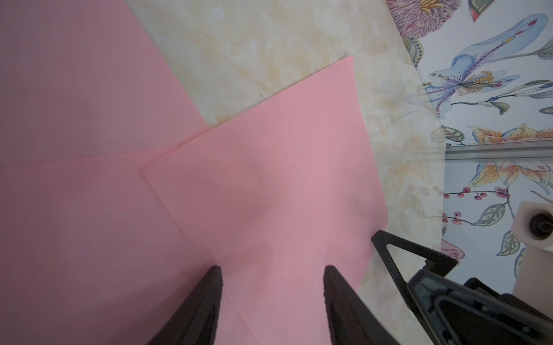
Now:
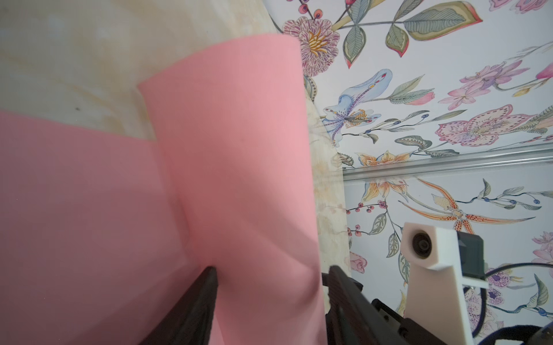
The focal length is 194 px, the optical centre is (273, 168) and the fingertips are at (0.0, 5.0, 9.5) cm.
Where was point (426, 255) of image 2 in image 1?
[546, 236]
